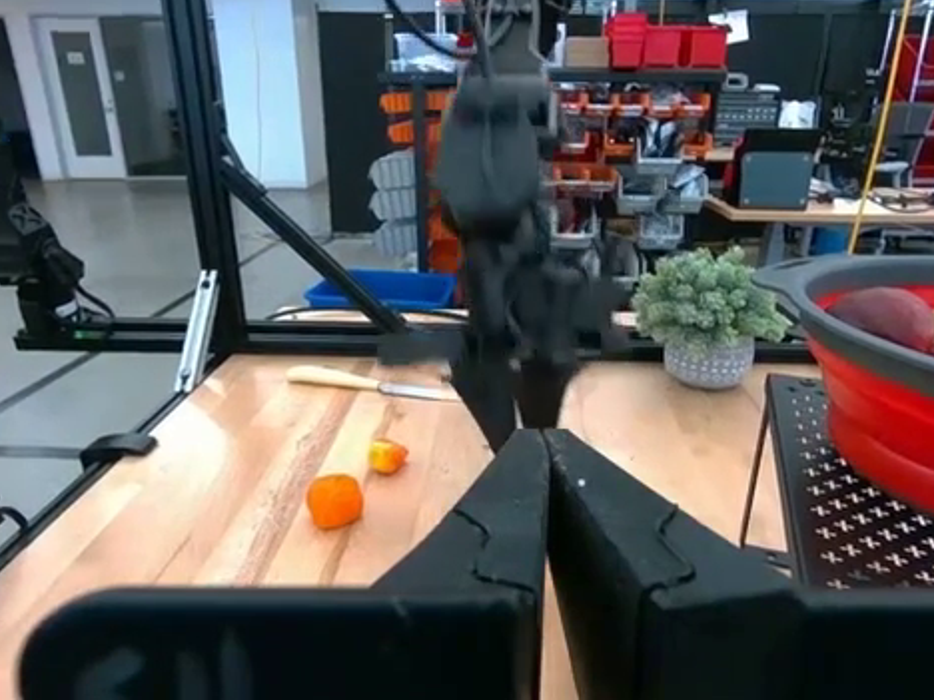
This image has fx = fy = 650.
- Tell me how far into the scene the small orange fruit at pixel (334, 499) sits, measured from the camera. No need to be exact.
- about 19 inches
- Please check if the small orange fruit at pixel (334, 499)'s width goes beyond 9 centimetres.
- no
